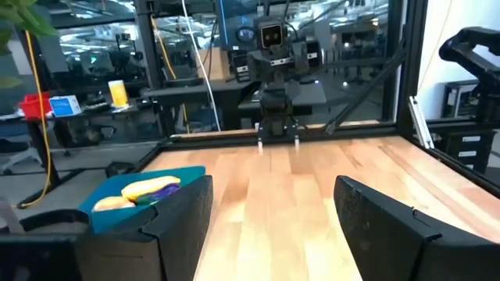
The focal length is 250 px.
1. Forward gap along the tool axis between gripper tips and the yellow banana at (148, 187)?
28.9 centimeters.
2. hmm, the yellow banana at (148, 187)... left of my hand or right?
Left.
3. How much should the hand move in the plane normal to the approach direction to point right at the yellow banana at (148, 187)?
Left by 19.1 centimeters and down by 16.7 centimeters.
